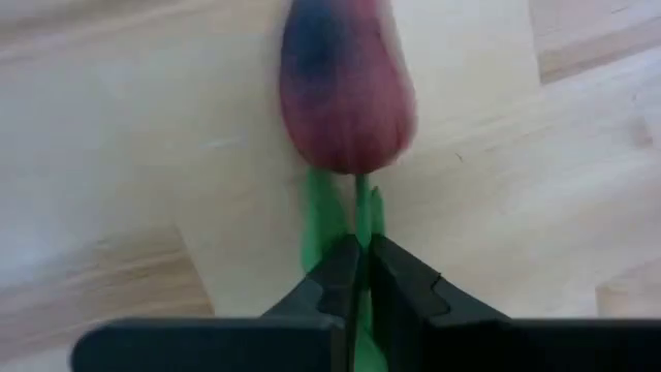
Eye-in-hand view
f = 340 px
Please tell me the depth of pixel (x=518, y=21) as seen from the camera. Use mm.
roughly 111 millimeters
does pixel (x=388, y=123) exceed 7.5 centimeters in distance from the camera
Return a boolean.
true
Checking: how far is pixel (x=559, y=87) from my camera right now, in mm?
roughly 119 millimeters
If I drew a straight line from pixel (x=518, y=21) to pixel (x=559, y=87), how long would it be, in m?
roughly 0.029 meters
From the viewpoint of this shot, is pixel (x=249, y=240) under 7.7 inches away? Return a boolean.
true
